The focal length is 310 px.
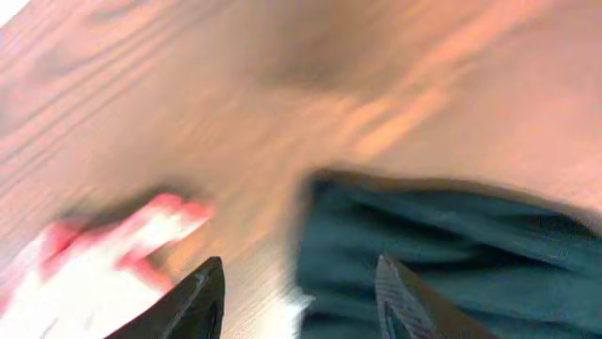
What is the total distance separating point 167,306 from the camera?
0.211 ft

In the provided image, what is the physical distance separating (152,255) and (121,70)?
182 mm

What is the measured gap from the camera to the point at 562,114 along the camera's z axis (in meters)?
0.23

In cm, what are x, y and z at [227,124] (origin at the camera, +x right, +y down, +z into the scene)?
(-6.4, -3.9, 27.5)

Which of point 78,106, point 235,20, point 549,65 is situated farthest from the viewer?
point 78,106

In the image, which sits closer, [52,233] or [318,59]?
[318,59]

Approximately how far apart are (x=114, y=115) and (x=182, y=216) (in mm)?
122

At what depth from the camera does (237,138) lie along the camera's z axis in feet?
0.89

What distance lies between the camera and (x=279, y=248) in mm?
261

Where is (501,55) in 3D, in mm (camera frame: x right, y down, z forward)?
(158, -88, 235)

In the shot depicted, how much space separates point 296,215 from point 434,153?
0.12 metres

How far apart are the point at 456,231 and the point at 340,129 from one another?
0.393ft

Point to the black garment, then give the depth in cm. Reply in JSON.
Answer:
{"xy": [451, 246], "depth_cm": 23.2}

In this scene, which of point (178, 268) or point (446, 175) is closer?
point (446, 175)

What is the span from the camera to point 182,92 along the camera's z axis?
284 millimetres

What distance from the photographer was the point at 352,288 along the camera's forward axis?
0.24m

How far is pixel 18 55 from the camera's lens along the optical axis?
0.32m

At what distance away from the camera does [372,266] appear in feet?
0.77
